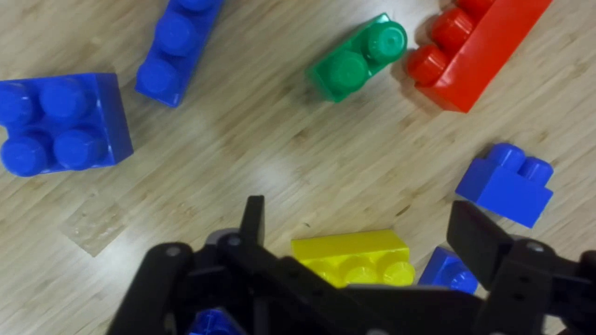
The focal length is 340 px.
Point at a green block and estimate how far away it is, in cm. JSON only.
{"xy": [375, 47], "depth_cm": 22.2}
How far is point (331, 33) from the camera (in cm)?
26.9
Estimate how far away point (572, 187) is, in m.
0.343
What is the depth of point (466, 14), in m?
0.261
